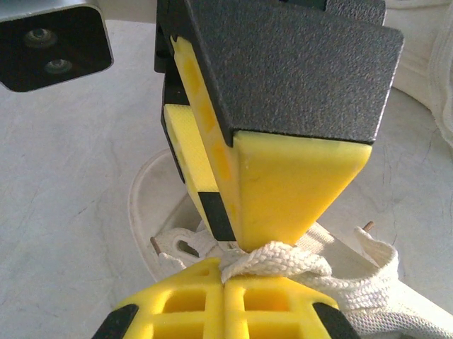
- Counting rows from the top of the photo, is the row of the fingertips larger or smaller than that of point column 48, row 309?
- smaller
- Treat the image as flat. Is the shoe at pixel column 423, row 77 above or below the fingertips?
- above
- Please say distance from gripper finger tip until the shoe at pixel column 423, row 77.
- ~0.195 metres
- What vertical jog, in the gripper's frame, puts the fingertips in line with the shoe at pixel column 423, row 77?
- up by 0.047 metres
